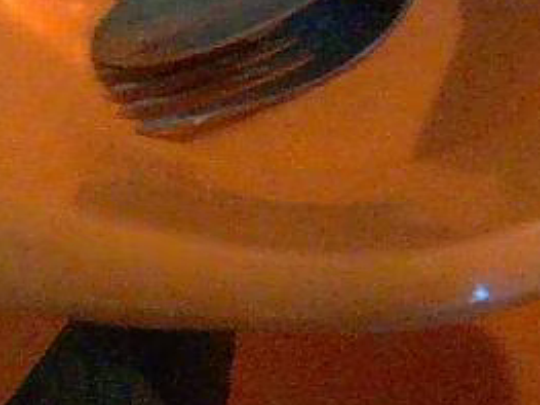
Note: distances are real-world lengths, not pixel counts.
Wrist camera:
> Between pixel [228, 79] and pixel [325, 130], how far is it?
19 mm
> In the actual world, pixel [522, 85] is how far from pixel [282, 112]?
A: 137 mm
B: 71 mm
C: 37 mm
C
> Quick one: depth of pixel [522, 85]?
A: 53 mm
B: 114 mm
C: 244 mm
B
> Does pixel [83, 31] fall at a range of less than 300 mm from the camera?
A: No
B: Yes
B
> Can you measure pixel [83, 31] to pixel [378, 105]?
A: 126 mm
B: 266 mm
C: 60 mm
C
